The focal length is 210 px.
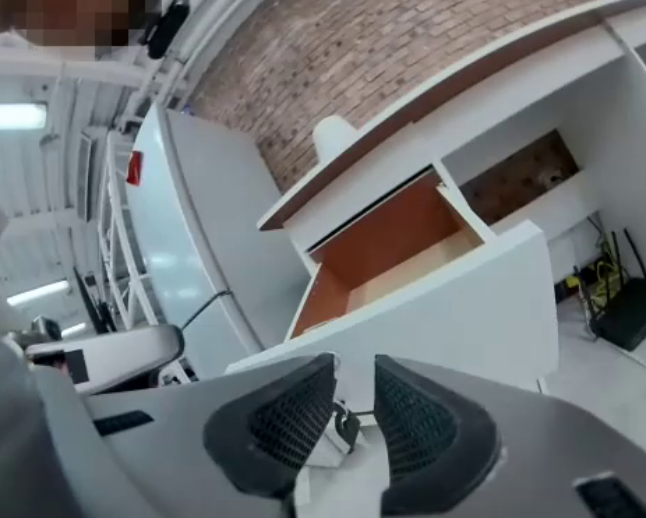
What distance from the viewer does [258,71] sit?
1031 mm

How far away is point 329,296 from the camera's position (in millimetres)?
412

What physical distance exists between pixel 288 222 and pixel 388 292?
25.1cm

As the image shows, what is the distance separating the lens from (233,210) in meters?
0.747

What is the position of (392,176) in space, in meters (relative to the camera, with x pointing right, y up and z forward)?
(0.113, 0.137, 0.320)

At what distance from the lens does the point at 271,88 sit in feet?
3.316

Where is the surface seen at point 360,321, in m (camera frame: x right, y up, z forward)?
(0.021, -0.036, 0.116)

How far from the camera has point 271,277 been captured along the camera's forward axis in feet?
2.426

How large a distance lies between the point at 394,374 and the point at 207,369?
0.850 meters

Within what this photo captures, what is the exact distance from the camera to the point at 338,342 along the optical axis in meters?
0.128

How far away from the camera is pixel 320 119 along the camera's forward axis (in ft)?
2.989

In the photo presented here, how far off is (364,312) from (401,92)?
980 mm

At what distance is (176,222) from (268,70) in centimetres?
108.1

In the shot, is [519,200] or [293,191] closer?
[293,191]

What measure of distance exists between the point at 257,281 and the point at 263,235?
207mm

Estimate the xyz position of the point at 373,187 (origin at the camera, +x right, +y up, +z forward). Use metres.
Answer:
(0.084, 0.122, 0.341)

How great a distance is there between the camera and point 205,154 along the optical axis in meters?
0.747

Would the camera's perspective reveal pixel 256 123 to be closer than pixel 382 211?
No

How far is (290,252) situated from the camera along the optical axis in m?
0.890

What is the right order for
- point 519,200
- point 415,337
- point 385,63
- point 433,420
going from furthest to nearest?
point 385,63 → point 519,200 → point 415,337 → point 433,420

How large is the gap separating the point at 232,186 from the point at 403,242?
712mm

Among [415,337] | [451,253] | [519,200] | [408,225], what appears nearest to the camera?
[415,337]
